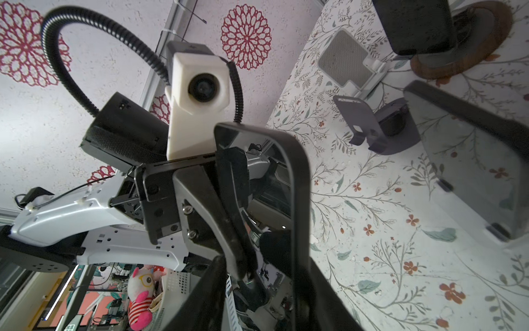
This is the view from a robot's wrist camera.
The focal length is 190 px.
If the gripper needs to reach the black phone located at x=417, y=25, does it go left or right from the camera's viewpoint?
right

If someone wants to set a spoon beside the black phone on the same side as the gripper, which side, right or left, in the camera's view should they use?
left

